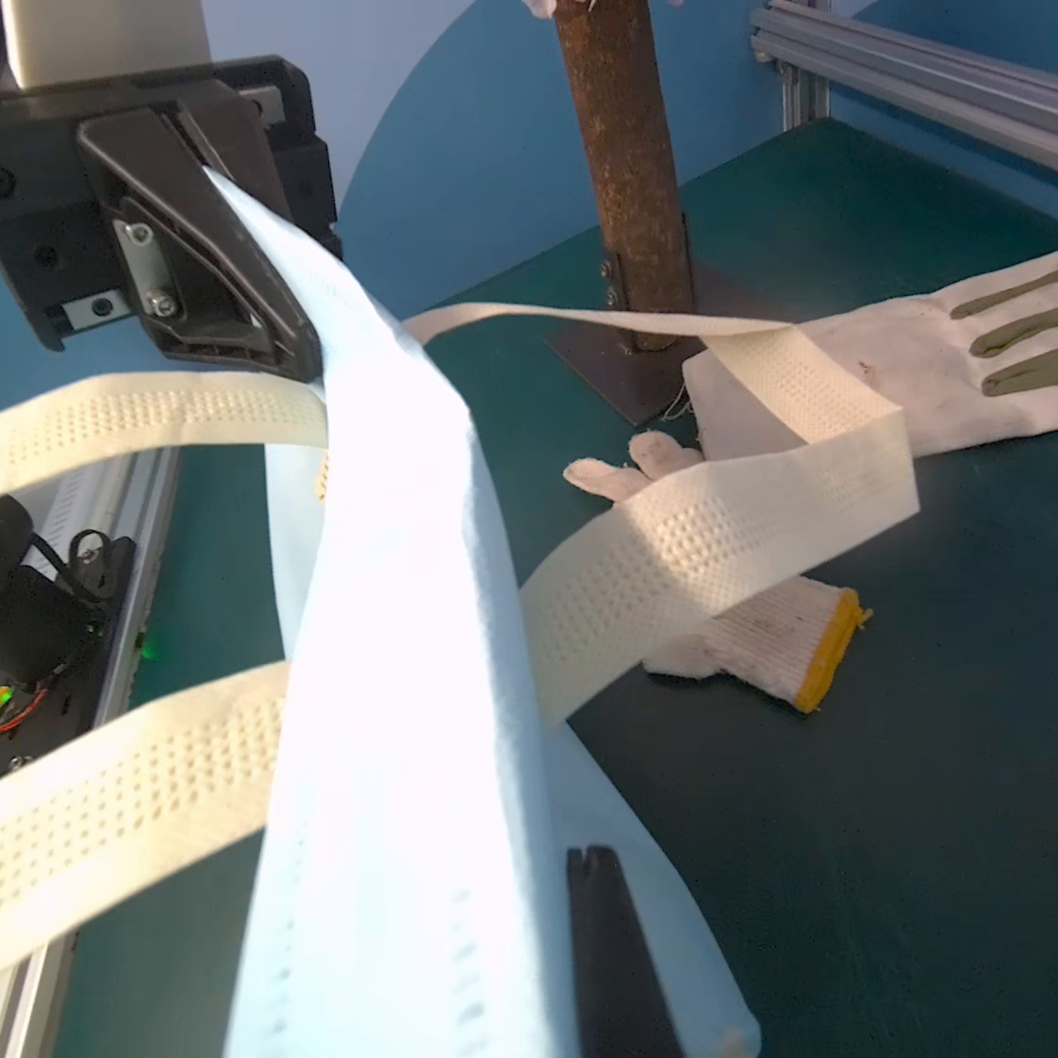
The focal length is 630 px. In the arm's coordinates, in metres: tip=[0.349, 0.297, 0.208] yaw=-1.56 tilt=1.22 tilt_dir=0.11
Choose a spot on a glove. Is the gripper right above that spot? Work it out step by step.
Glove: pixel (778, 638)
Going straight down, the gripper lands at: (680, 1056)
Gap right in the picture ≈ 0.072 m
Gap up in the picture ≈ 0.150 m
Picture right, in the arm's axes = (cos(yaw), sin(yaw)) = (cos(-1.56), sin(-1.56)) = (0.011, -1.000)
Picture up, in the arm's axes = (-sin(yaw), cos(yaw)) = (1.000, 0.011)
Move = gap right × picture right + gap up × picture up = 0.072 × (0.011, -1.000) + 0.150 × (1.000, 0.011) = (0.151, -0.070) m
New position = tip + move = (0.349, 0.297) + (0.151, -0.070) = (0.500, 0.227) m
Length of the move = √(0.151² + (-0.070)²) = 0.166 m
Lined up (within 0.02 m)? 0.166 ≥ 0.02, so no
